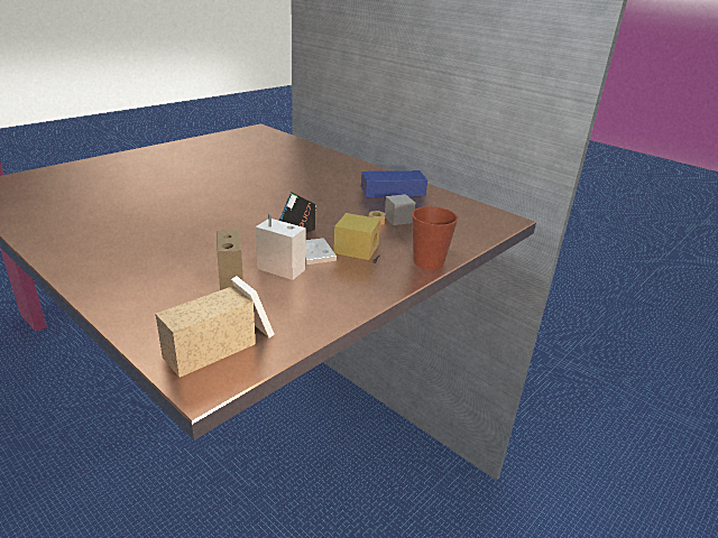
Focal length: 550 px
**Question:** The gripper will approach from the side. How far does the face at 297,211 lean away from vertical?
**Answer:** about 29°

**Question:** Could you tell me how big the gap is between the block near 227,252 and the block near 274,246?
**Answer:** about 1 inch

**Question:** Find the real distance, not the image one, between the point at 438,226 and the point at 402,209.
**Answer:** about 8 inches

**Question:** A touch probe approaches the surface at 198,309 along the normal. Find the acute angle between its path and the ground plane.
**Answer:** about 90°

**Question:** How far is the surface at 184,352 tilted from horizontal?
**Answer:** about 90°

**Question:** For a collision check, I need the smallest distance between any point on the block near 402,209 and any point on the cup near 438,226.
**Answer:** about 5 inches

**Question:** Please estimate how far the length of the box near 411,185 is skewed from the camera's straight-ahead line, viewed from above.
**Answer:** about 78°

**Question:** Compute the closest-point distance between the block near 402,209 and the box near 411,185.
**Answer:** about 4 inches

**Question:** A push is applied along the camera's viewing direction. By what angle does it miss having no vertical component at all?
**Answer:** about 30°

